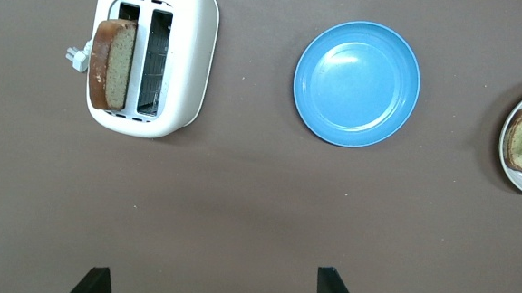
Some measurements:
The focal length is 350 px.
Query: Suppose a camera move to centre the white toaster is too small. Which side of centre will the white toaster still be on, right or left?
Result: left
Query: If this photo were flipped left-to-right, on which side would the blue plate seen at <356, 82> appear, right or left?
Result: left
